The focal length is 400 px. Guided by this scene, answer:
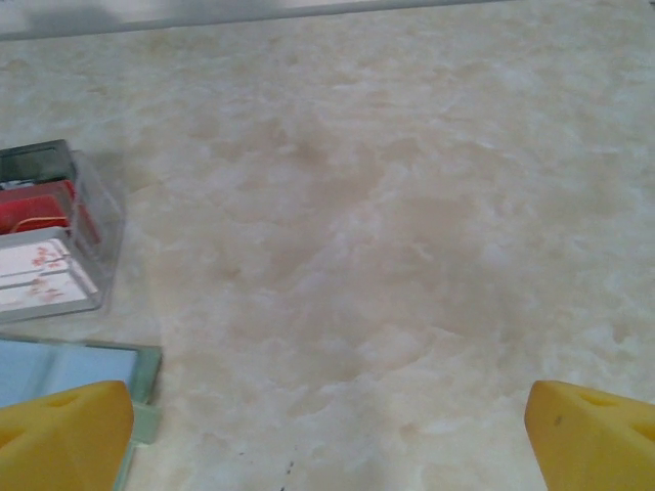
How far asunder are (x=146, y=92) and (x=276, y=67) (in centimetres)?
14.8

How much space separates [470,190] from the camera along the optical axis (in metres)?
0.324

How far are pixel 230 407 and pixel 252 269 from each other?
0.333ft

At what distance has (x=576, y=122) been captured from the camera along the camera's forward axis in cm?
34.6

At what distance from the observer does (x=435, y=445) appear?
237 millimetres

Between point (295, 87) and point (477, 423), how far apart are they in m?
0.346

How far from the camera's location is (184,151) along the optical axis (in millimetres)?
388

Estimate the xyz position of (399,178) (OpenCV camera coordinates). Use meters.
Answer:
(0.061, -0.060, 0.339)

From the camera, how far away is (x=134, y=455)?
10.01 inches

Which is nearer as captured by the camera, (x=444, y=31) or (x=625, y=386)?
(x=625, y=386)

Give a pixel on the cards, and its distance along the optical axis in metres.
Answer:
(36, 205), 0.285 metres

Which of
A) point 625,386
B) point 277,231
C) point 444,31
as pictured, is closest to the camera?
point 625,386

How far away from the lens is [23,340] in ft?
0.989

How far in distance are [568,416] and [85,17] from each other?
677 mm

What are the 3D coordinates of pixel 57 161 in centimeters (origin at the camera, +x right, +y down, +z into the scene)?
(-20.1, -6.6, 29.7)

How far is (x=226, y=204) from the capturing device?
348 mm

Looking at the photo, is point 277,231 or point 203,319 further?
point 277,231

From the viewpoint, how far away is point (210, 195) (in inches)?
14.00
